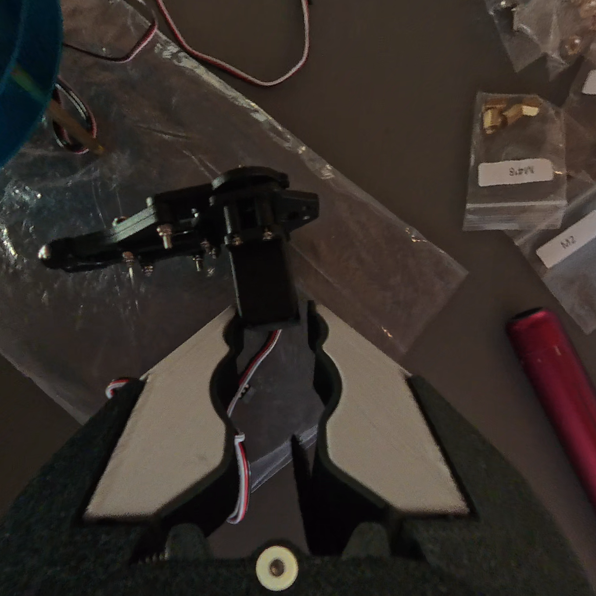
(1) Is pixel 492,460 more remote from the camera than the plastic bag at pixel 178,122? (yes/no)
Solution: no
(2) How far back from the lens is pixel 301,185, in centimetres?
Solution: 17.7
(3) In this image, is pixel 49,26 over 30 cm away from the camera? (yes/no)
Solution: no
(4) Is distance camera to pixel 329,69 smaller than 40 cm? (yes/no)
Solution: yes
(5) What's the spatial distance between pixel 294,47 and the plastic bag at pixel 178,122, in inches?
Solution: 2.6
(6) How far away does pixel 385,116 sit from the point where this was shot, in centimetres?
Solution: 18.1
